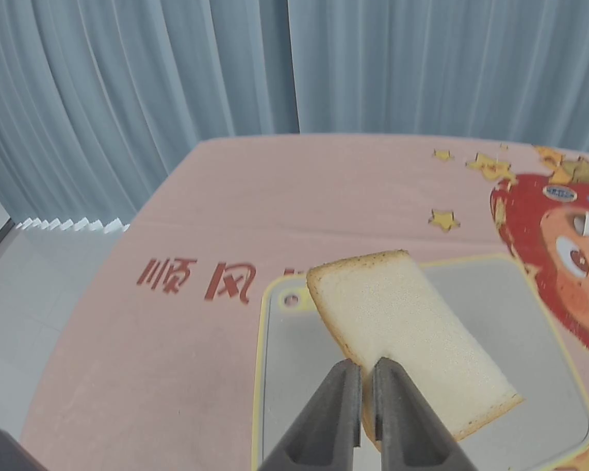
**At what distance from the camera does pixel (164, 204) appear in meters? Answer in JSON.**
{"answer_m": 0.395}

**The cutting board at (523, 348) or pixel (112, 219), which one's closer? Answer in JSON.**
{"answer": "cutting board at (523, 348)"}

**Camera distance of pixel (269, 254) in meters? Answer in JSON.**
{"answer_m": 0.289}

